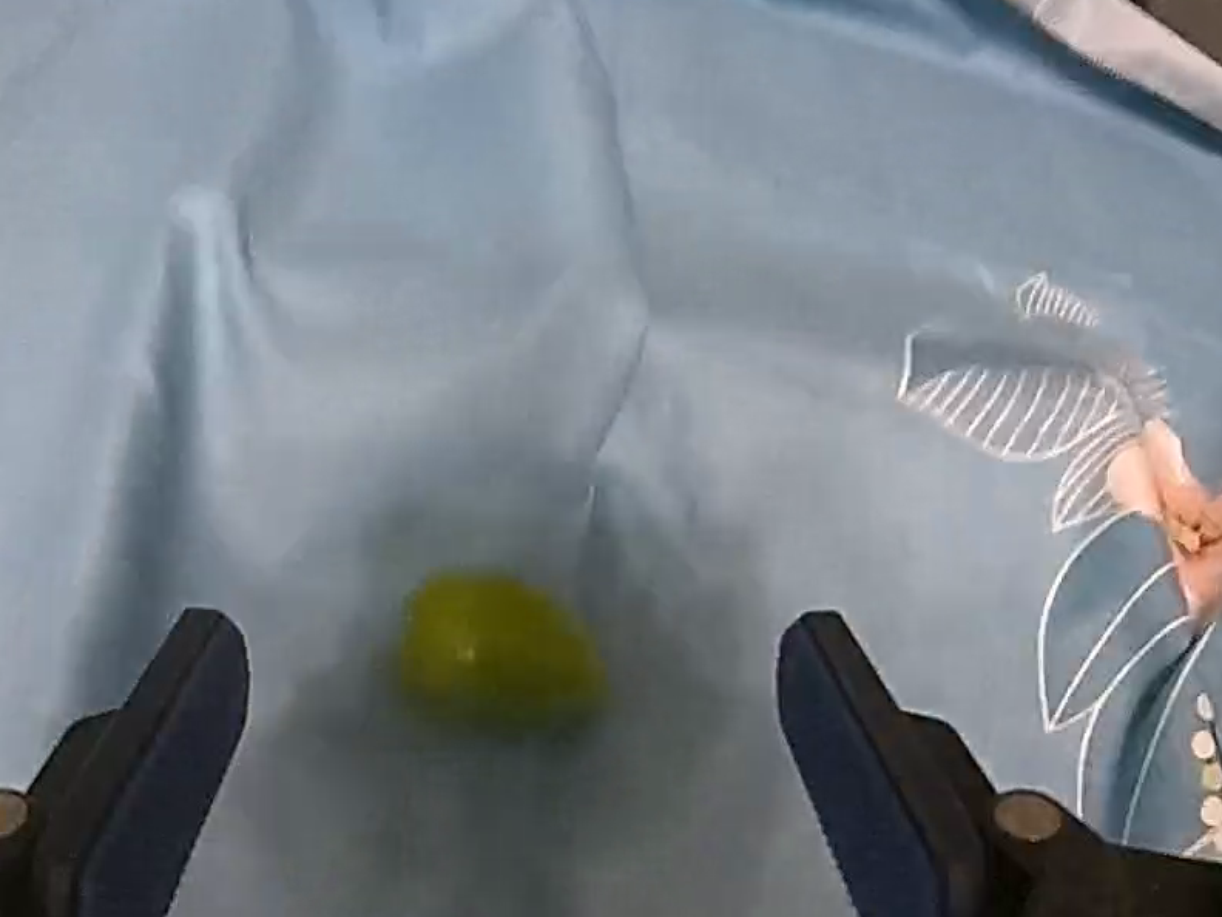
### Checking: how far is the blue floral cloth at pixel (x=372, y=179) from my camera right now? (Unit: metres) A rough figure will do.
Maybe 0.27 metres.

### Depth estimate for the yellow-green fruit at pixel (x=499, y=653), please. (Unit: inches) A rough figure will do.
Close to 7 inches.

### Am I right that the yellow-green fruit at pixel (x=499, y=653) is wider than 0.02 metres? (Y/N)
Y

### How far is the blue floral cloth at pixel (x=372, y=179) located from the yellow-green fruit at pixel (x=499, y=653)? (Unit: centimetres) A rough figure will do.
Straight line: 15 centimetres.

